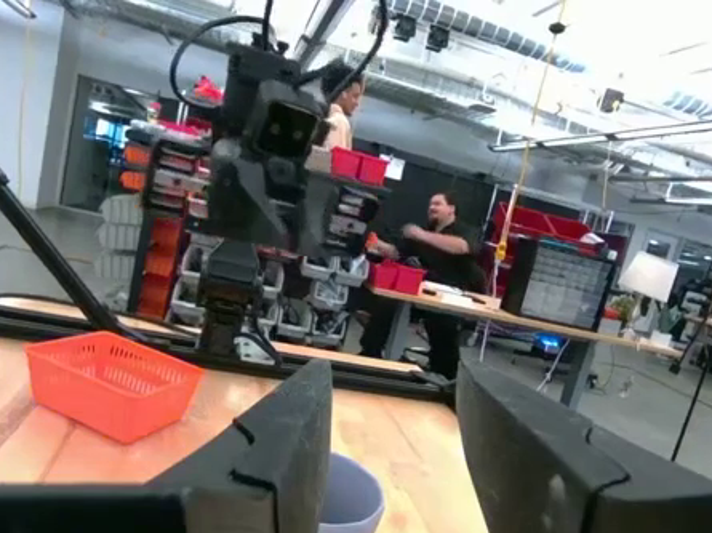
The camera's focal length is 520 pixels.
**Question:** how far forward along the tool axis is the cup at pixel column 349, row 498 relative to the finger tips
Measure in meters. A rough figure will do. Use a full sentence.
**Answer:** The approach depth from the fingertips to the cup at pixel column 349, row 498 is about 0.18 meters.

**Question:** how far to strafe and how far to raise or lower to aim at the cup at pixel column 349, row 498
Measure in meters. A rough figure will do. Use a full sentence.
**Answer:** The in-plane displacement between the gripper axis and the cup at pixel column 349, row 498 amounts to 0.01 meters to the left and 0.20 meters down.

